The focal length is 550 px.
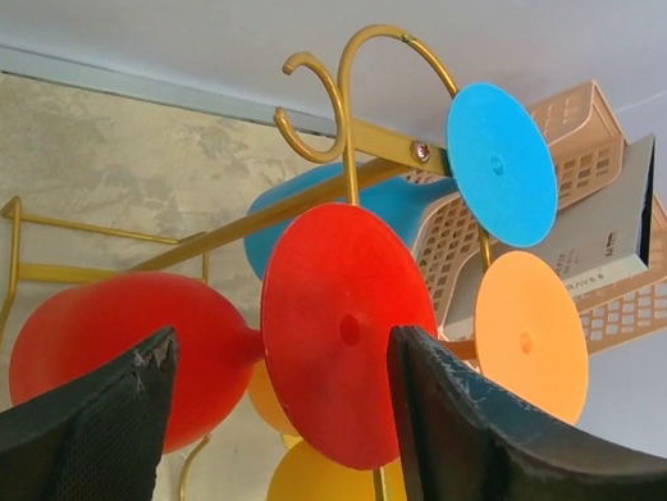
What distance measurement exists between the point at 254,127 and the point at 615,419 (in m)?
0.75

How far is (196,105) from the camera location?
56.0 cm

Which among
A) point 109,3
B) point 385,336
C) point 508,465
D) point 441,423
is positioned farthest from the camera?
point 109,3

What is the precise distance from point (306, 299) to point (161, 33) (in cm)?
40.5

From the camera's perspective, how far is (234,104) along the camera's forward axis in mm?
597

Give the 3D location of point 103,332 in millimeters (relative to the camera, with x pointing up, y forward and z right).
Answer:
(-30, 203, -86)

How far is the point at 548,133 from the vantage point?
0.60 metres

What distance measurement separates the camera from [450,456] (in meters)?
0.10

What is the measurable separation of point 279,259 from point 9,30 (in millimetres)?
416

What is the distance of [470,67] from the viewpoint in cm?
62.4

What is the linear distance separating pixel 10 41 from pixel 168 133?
0.487 ft

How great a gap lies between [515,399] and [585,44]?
2.063 ft

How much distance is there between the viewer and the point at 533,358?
0.22 m

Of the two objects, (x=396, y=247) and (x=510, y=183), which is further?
(x=510, y=183)

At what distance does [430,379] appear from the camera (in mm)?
116

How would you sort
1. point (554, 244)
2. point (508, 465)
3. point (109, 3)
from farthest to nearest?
point (554, 244), point (109, 3), point (508, 465)

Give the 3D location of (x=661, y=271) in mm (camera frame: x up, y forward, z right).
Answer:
(-26, 702, 416)

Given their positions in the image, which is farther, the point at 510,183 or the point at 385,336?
the point at 510,183

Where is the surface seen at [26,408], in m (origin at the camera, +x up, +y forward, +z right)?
(-0.026, 0.089, -0.051)

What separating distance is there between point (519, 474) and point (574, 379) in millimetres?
182

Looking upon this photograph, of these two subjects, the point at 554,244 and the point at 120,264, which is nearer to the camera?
the point at 120,264

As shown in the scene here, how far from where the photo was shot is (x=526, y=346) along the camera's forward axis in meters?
0.22

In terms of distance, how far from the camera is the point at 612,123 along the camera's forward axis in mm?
632
